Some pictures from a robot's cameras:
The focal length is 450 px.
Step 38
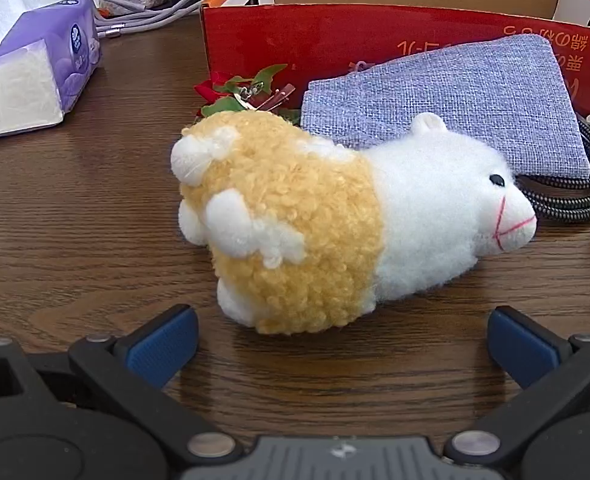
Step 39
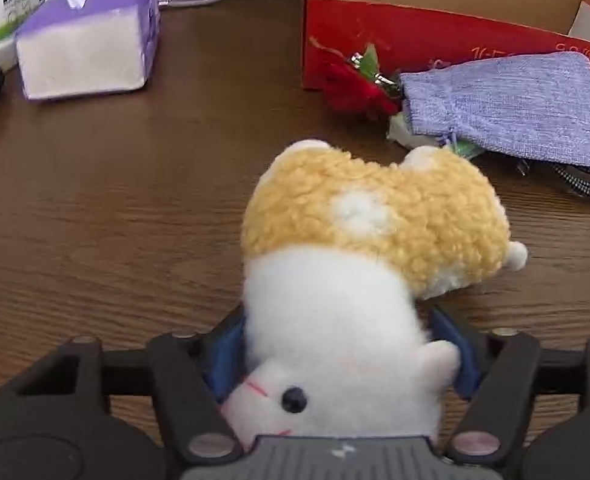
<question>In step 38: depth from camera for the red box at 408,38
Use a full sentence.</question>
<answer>The distance from the camera to the red box at 408,38 is 0.238 m.</answer>
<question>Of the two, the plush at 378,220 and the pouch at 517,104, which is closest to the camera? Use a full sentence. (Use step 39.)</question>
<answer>When the plush at 378,220 and the pouch at 517,104 are compared by distance to the camera, the closer is the plush.</answer>
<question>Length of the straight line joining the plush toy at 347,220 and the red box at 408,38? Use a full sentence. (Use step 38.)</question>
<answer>The Euclidean distance from the plush toy at 347,220 to the red box at 408,38 measures 0.165 m.</answer>
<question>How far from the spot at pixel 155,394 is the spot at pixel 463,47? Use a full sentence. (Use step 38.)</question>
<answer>Taking depth into account, the spot at pixel 463,47 and the spot at pixel 155,394 are 0.229 m apart.</answer>
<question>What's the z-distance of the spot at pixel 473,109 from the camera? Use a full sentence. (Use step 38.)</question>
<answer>The distance from the camera to the spot at pixel 473,109 is 0.198 m.</answer>
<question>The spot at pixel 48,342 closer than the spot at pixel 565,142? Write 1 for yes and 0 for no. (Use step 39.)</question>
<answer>1</answer>
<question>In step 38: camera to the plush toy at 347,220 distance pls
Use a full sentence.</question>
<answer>Seen from the camera, the plush toy at 347,220 lies at a depth of 0.126 m.</answer>
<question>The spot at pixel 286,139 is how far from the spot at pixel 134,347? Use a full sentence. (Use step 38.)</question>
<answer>The distance separating the spot at pixel 134,347 and the spot at pixel 286,139 is roughly 0.080 m.</answer>
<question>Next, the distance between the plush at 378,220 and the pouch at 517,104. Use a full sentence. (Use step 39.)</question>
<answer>As the crow flies, the plush at 378,220 to the pouch at 517,104 is 0.163 m.</answer>
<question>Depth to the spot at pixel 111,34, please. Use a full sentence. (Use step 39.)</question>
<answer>The distance from the camera to the spot at pixel 111,34 is 0.275 m.</answer>
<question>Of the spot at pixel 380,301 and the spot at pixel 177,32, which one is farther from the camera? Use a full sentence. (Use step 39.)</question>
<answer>Comparing the spot at pixel 177,32 with the spot at pixel 380,301, the object at greater depth is the spot at pixel 177,32.</answer>
